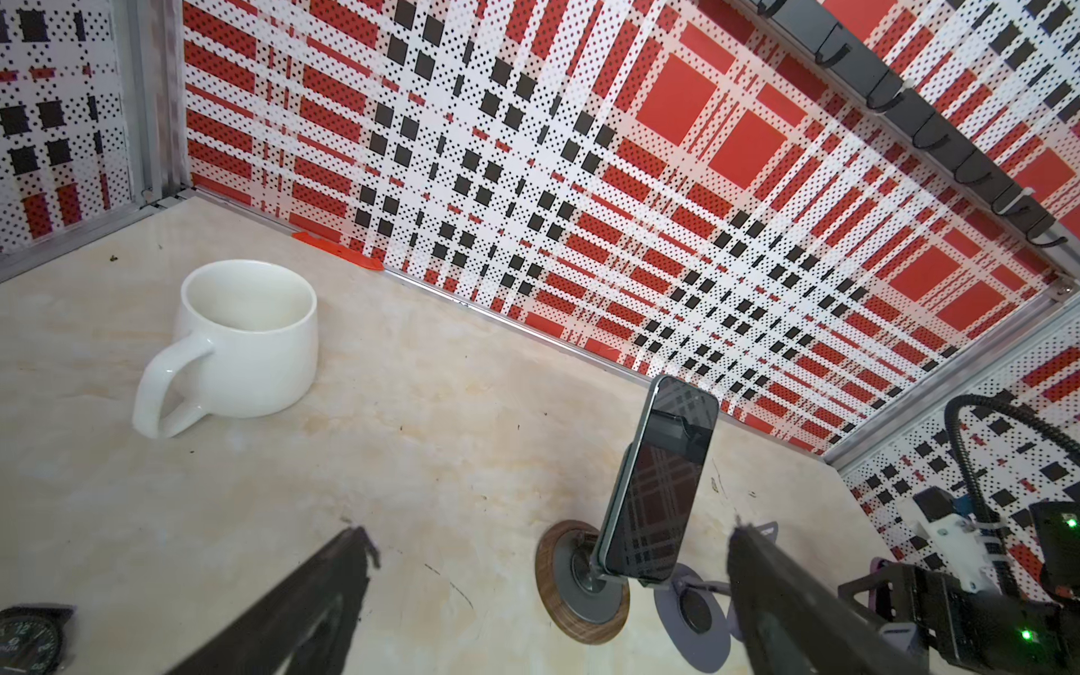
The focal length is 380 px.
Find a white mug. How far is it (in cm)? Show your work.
Location: (245, 333)
Edge pixels: (225, 260), (225, 415)
Span in pixels = 415 - 260 = 155 px
Actual span ≈ 10.9 cm
Distance = focal length * actual span / span in pixels = 380 * 10.9 / 155 = 26.7 cm
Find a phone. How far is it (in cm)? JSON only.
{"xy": [639, 542], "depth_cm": 28.7}
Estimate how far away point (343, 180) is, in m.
0.499
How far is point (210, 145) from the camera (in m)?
0.465
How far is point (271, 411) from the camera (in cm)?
30.7
